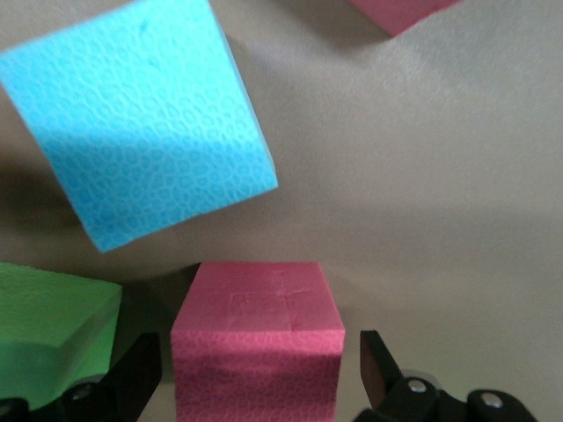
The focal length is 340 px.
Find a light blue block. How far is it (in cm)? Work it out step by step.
Pixel: (129, 97)
Endpoints: (97, 19), (175, 222)
Size in pixels = √((175 − 97)² + (222 − 19)²) = 217 px
Physical size ≈ 5.6 cm
Depth = focal length × physical size / size in pixels = 340 × 5.6 / 217 = 8.8 cm
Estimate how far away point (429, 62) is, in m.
0.15
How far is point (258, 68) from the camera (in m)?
0.15
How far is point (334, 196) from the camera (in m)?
0.17
